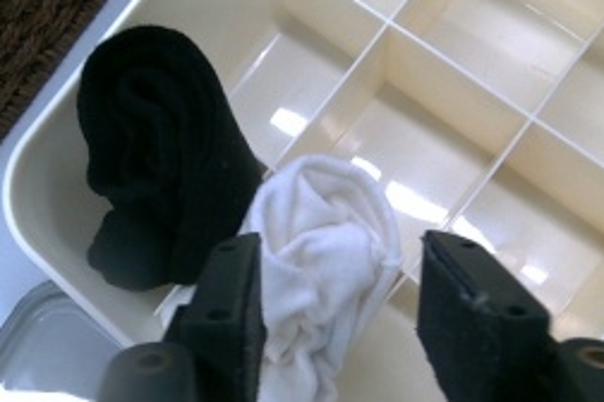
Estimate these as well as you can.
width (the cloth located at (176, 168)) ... 5 centimetres
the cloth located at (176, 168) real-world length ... 8 centimetres
